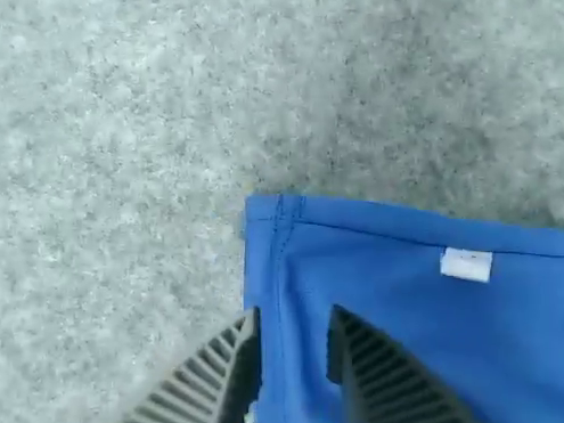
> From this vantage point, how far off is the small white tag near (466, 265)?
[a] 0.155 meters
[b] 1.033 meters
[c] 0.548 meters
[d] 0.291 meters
[a] 0.155 meters
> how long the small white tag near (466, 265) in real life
0.015 meters
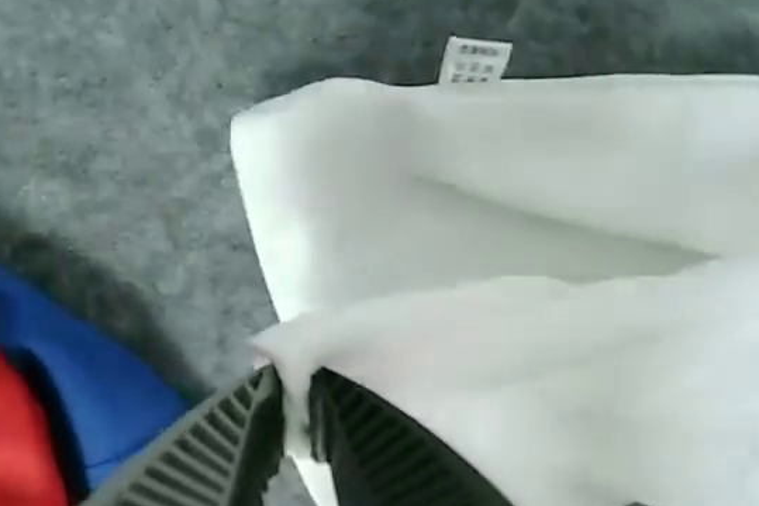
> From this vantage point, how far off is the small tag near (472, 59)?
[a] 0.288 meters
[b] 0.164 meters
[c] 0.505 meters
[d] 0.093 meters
[b] 0.164 meters
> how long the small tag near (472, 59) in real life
0.017 meters
